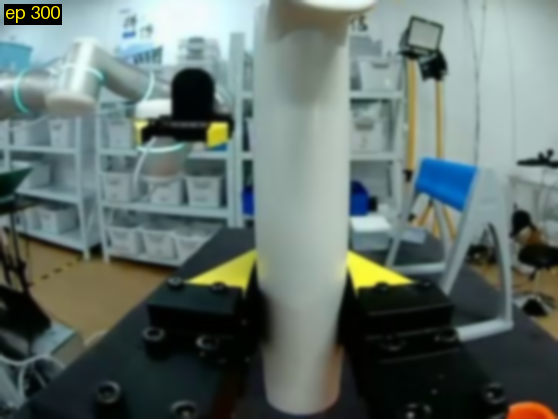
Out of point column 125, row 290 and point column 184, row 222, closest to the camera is point column 125, row 290.
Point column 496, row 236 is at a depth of 0.39 metres.
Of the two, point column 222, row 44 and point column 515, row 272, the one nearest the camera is point column 515, row 272.
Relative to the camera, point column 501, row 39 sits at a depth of 2.26 metres.
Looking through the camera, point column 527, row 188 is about 2.40 metres away.
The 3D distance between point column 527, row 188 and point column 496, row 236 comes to 2.81 metres.
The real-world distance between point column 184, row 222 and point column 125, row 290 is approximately 0.79 metres.
